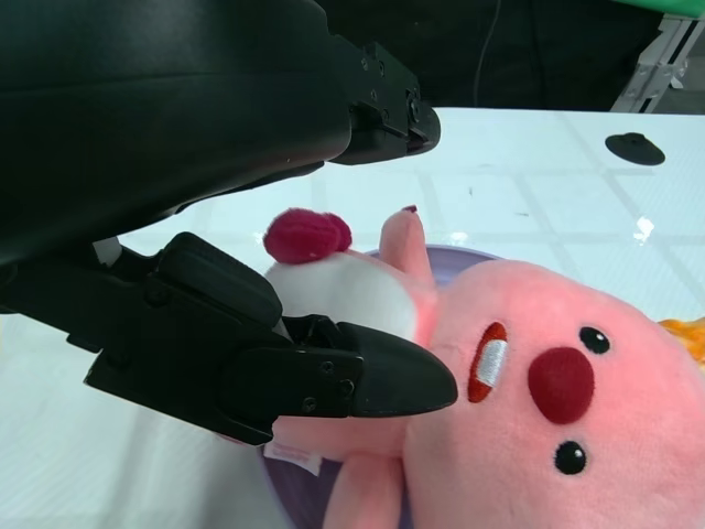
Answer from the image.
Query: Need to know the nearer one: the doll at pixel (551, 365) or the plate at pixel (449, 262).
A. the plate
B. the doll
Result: B
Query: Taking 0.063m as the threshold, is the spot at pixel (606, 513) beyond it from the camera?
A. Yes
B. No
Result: A
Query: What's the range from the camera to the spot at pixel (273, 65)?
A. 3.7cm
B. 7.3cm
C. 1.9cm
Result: B
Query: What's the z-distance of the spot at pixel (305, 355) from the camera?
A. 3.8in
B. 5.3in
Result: A
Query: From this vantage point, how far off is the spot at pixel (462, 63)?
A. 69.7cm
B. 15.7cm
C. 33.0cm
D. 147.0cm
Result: A
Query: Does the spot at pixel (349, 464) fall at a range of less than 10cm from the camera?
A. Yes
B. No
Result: B
